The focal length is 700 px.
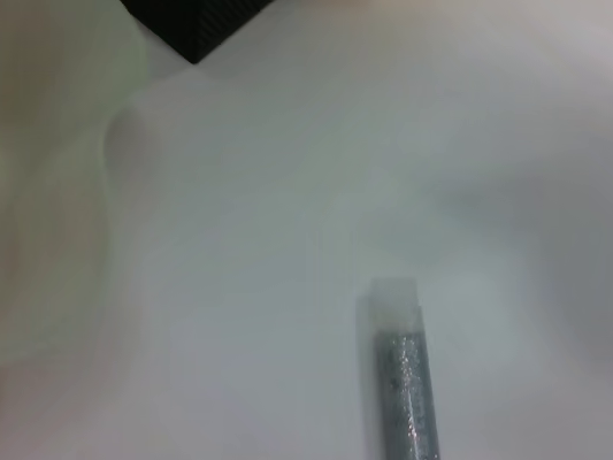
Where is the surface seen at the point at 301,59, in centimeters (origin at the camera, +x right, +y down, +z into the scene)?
(-0.2, -6.7, 27.2)

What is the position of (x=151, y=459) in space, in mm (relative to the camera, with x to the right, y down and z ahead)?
(-45, 67, 206)

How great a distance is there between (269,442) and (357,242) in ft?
0.240

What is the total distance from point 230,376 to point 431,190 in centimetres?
10.0

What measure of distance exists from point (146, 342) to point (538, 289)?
5.30 inches

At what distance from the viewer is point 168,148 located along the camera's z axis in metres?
0.247

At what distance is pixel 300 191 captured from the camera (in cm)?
24.9

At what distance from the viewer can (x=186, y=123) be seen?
0.828 ft

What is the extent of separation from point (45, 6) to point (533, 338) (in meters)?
0.190

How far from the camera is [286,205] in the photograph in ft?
0.806

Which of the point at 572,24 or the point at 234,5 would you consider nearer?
the point at 234,5

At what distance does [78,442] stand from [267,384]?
0.057m

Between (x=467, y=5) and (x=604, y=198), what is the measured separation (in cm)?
9.8

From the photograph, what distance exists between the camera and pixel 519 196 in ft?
0.861

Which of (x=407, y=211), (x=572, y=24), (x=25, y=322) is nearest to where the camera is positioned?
(x=25, y=322)

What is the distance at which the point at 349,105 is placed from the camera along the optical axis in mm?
267

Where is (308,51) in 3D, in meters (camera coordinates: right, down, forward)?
(0.001, -0.070, 0.274)

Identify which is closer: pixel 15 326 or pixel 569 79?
pixel 15 326

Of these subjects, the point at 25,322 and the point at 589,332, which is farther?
the point at 589,332

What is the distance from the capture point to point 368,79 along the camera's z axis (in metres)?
0.273

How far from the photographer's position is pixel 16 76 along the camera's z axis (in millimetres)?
227

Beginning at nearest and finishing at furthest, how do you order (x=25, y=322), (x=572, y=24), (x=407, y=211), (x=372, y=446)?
(x=25, y=322), (x=372, y=446), (x=407, y=211), (x=572, y=24)

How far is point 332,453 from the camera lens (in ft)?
0.705
